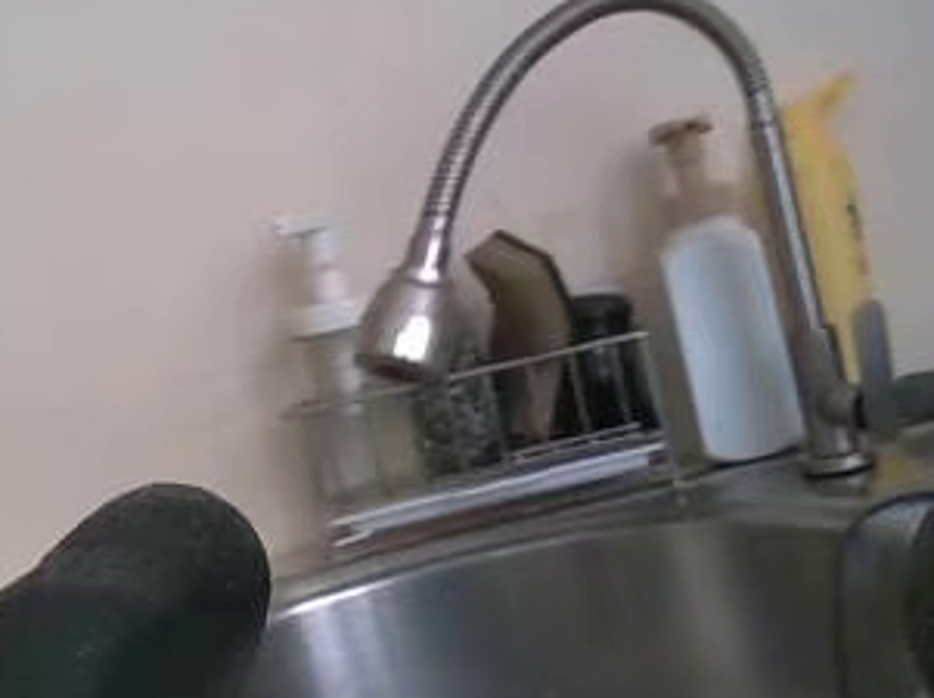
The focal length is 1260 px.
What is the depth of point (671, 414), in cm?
69.3
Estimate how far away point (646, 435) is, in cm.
67.6
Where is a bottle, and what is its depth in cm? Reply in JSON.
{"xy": [718, 271], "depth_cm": 67.0}
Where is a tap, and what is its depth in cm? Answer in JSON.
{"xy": [408, 339], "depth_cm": 48.2}
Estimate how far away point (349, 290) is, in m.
0.722
